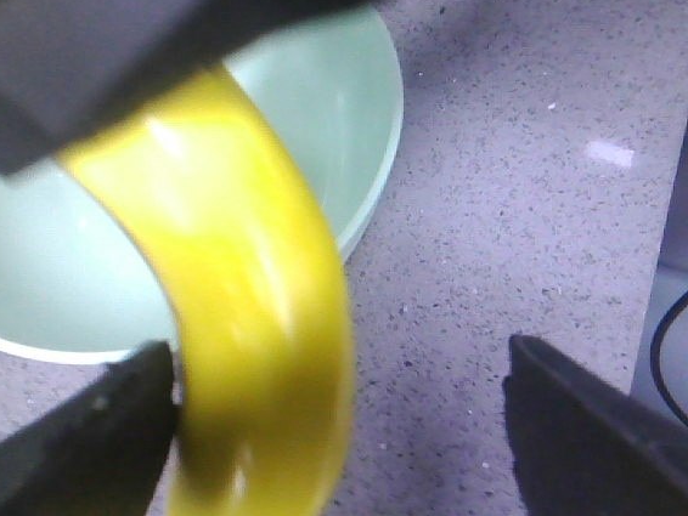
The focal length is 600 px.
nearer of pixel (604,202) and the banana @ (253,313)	The banana @ (253,313)
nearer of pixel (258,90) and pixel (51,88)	Pixel (51,88)
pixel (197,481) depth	108 mm
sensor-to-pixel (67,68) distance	91 mm
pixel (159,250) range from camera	98 mm
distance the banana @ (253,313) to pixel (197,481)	35 mm
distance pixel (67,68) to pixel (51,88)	4 mm
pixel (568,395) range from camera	90 mm
